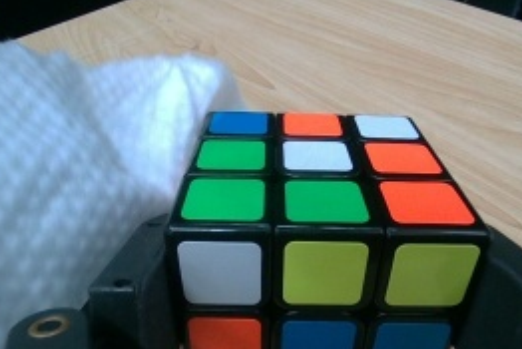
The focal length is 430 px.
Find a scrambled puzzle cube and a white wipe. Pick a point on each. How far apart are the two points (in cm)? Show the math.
Scrambled puzzle cube: pixel (329, 234), depth ≈ 6.6 cm
White wipe: pixel (20, 150), depth ≈ 8.4 cm
Gap in the image plane ≈ 6.0 cm
Depth gap = 8.4 - 6.6 = 1.8 cm
Total distance = √(gap in the image plane² + depth gap²) = √(6.0² + 1.8²) = 6.3 cm
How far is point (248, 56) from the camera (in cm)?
32.9
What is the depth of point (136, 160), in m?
0.10
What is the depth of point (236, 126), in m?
0.10
